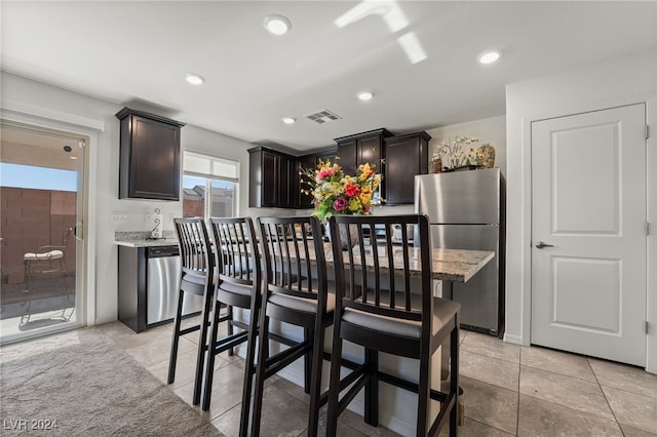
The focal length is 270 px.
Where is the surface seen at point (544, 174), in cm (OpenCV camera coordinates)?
(203, -41, 250)

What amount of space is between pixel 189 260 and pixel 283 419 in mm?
1250

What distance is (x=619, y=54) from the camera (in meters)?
2.19

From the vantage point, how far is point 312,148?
5008mm

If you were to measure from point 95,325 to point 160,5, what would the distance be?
324cm

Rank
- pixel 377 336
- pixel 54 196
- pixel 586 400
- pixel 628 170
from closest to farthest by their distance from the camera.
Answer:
pixel 377 336, pixel 586 400, pixel 628 170, pixel 54 196

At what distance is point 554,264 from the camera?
2457 millimetres

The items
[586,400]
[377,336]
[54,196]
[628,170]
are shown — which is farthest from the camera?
[54,196]

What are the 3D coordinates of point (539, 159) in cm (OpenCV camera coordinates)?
(199, -56, 252)

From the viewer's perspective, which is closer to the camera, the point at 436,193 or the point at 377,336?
the point at 377,336

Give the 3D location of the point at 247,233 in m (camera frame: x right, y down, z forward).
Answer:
(-0.46, 0.08, 1.52)

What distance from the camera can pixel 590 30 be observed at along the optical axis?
1913 millimetres

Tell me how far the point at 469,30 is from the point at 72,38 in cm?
297

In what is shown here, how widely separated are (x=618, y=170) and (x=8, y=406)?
4.69 meters

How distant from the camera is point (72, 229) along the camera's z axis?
9.67ft

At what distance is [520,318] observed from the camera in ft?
8.45

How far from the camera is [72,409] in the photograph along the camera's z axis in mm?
1645

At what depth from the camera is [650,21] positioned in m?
1.84

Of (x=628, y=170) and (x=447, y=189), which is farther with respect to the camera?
(x=447, y=189)

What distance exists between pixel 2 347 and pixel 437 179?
4.62 meters

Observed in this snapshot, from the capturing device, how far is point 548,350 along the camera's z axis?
2451 millimetres

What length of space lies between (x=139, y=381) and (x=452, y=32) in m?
3.42

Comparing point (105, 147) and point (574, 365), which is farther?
point (105, 147)
